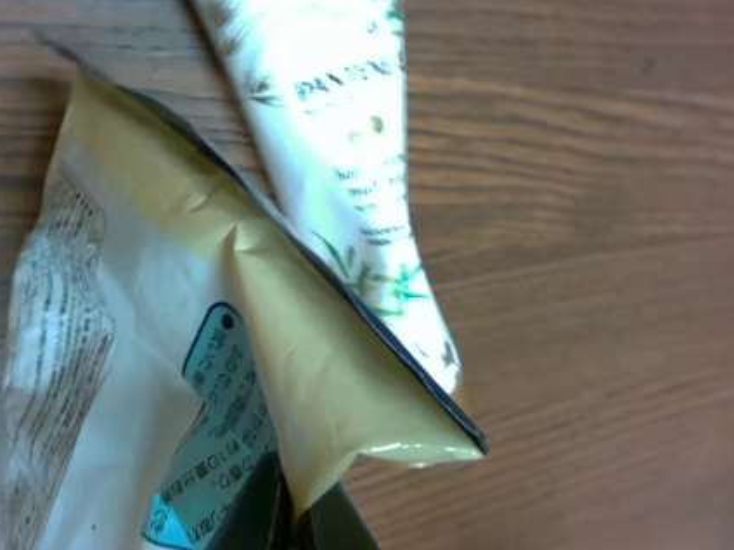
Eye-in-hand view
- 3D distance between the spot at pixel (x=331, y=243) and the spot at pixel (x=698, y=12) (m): 0.226
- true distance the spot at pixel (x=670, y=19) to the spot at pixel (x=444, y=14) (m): 0.127
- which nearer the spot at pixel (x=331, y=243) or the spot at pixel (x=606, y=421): spot at pixel (x=331, y=243)
